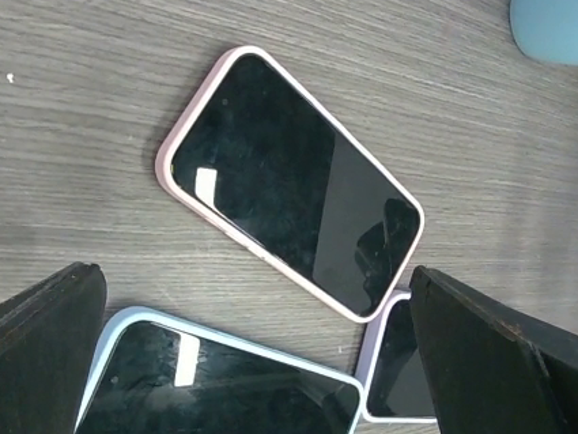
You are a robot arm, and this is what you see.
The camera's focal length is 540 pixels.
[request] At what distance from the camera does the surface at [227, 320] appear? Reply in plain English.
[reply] It's 25.3 centimetres away.
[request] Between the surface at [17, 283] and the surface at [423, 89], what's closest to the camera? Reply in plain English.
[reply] The surface at [17, 283].
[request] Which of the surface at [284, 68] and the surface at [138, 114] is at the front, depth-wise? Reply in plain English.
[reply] Closer: the surface at [138, 114]
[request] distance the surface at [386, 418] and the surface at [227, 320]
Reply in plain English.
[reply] Approximately 12.2 centimetres.
